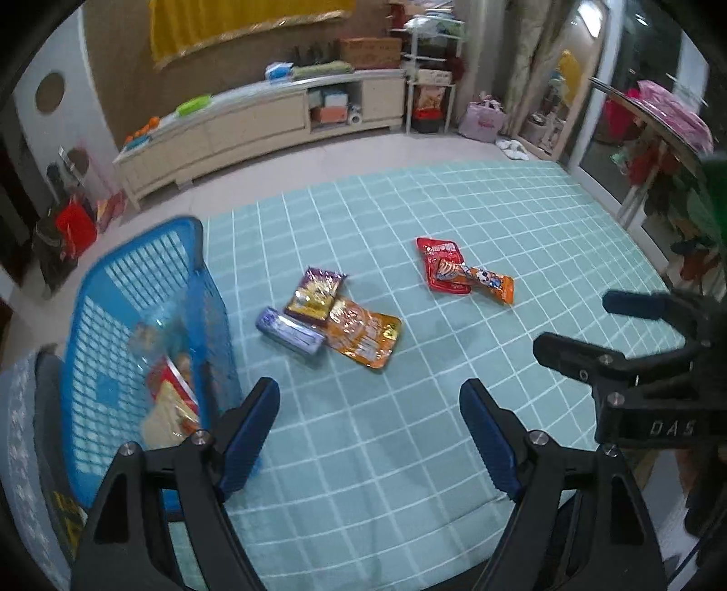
Operator: Would turning the camera right reduce the error in centring the blue basket at 167,245?
Robot: no
Operator: Would panning the wrist camera slightly right bring the blue basket at 167,245 nearer the image centre?
Robot: no
